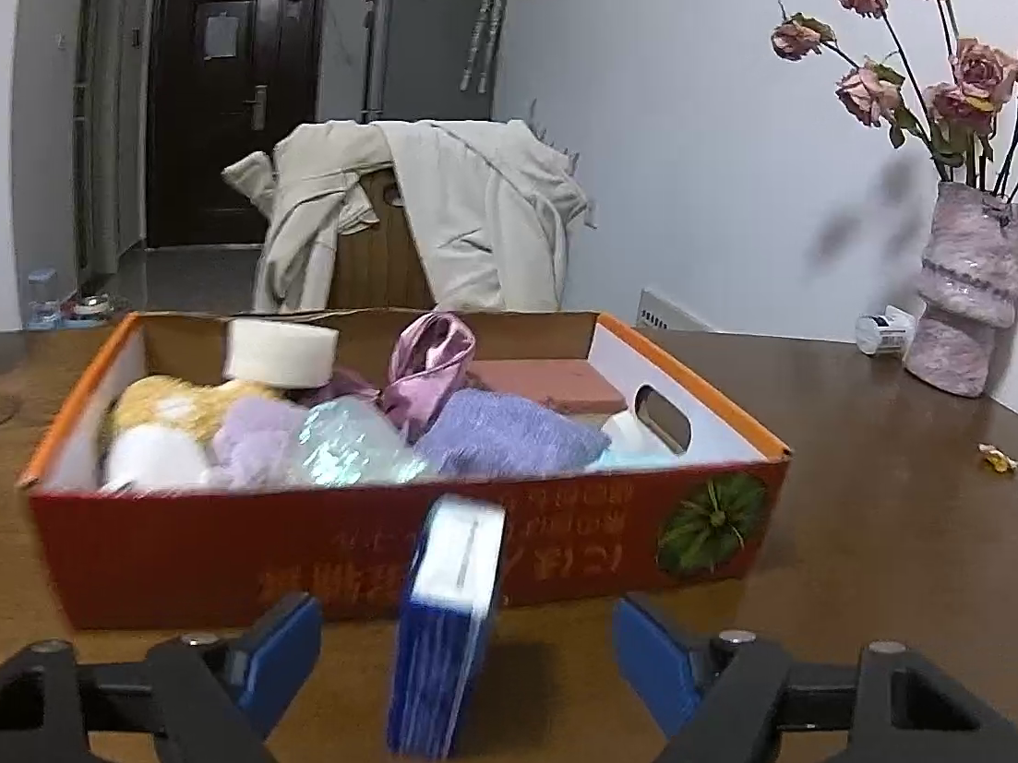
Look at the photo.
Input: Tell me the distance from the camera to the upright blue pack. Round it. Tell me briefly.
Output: It's 0.19 m away.
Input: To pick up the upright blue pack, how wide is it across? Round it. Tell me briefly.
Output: Maybe 0.03 m.
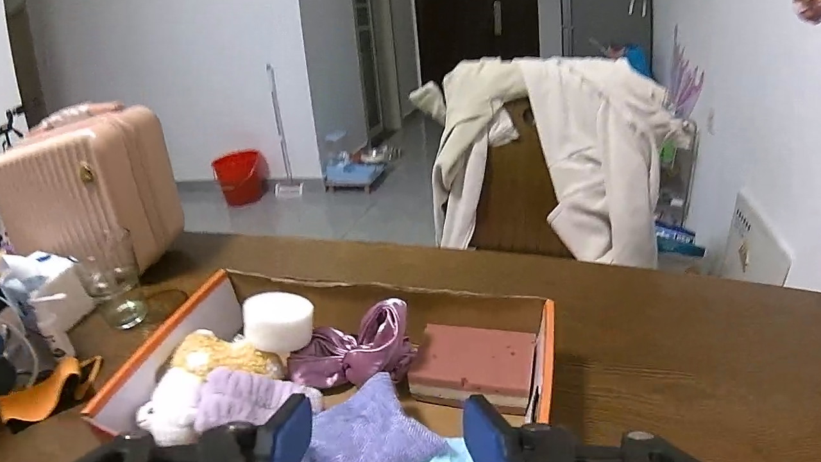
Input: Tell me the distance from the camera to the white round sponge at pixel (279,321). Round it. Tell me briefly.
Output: It's 0.39 m away.
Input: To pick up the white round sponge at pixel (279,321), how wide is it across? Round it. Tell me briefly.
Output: Maybe 0.06 m.
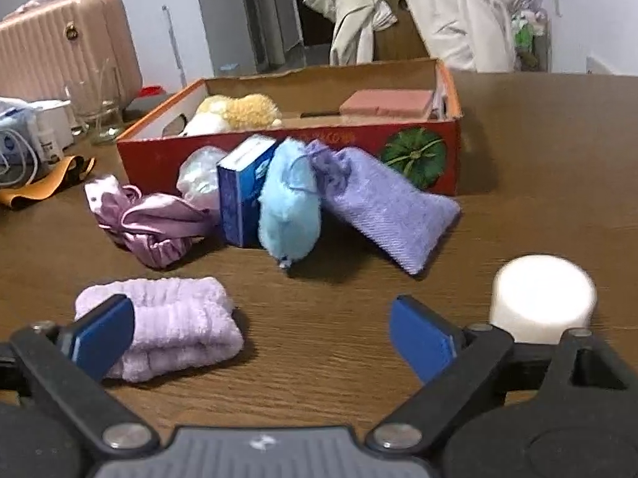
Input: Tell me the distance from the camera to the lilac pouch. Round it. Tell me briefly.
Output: It's 0.32 m away.
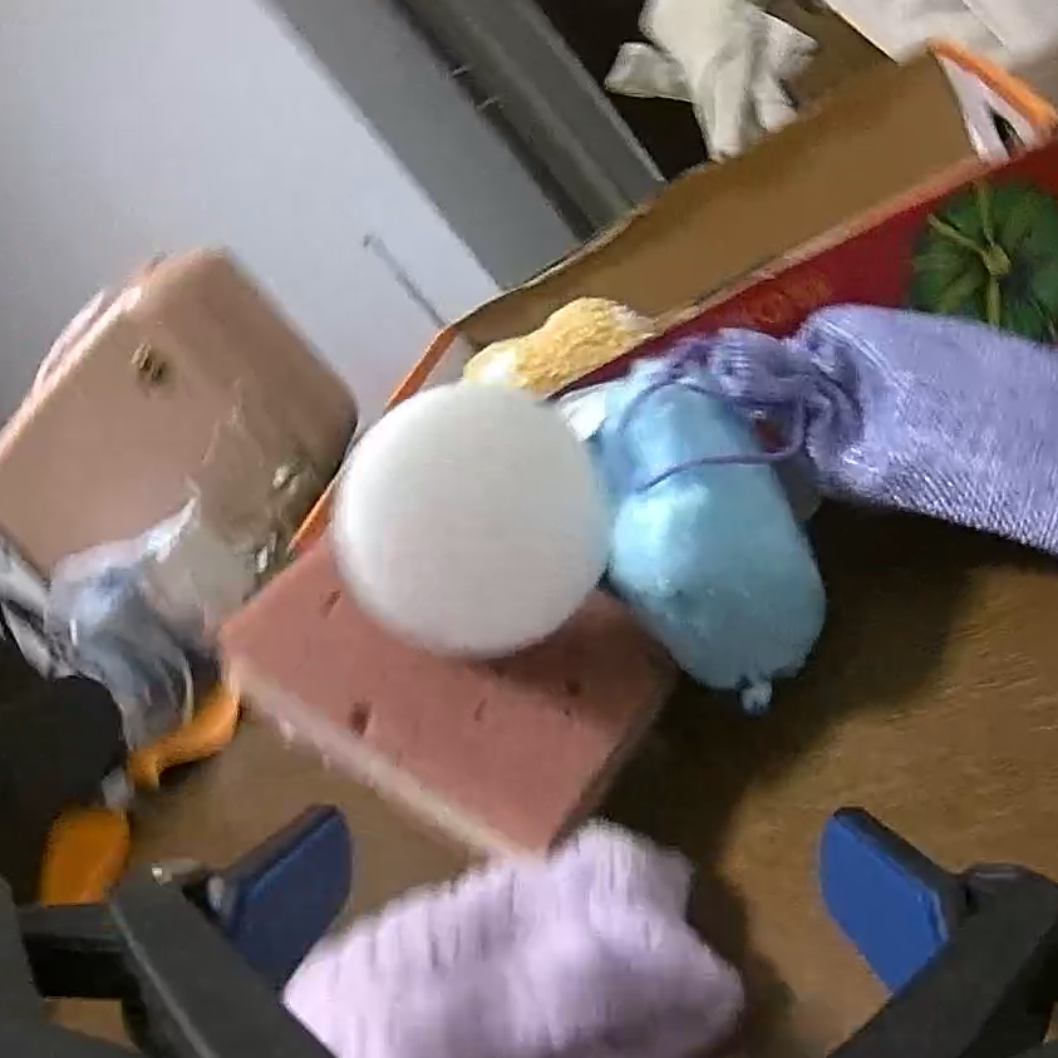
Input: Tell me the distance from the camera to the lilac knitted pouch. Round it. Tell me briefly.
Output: It's 0.21 m away.
